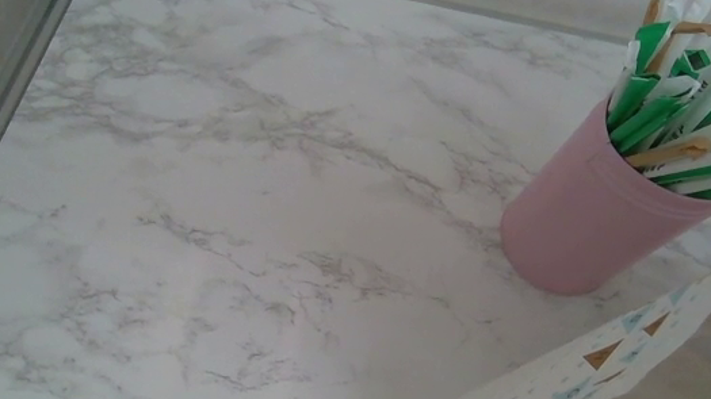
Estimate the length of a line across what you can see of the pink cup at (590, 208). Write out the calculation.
Real span ~ 9.5 cm
Edges: (543, 167), (643, 255)
Span in pixels = sqrt((643 - 543)**2 + (255 - 167)**2) = 133 px
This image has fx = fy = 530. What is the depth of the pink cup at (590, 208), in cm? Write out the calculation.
Distance = focal length * real span / span in pixels = 530 * 9.5 / 133 = 37.9 cm
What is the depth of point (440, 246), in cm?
46.4
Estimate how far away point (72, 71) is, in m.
0.51
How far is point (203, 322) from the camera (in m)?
0.42
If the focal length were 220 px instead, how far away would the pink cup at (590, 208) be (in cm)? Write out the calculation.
Distance = focal length * real span / span in pixels = 220 * 9.5 / 133 = 15.7 cm
